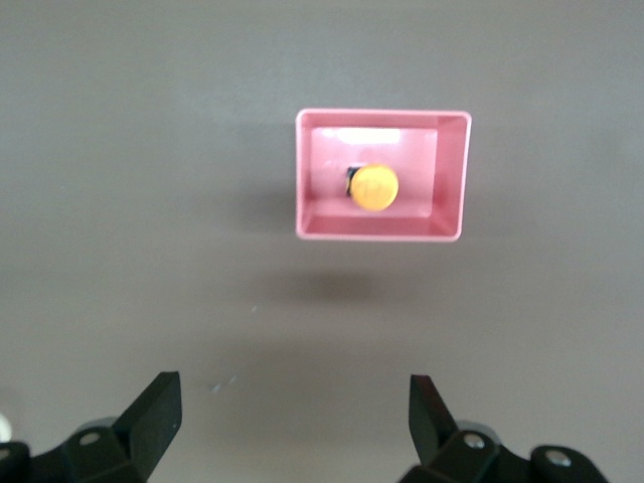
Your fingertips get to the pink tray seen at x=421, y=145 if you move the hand 11cm right, 13cm up and 24cm forward.
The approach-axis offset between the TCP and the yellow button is 17cm.
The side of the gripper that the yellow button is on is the right.
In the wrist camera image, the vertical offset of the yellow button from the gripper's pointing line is 9cm up.
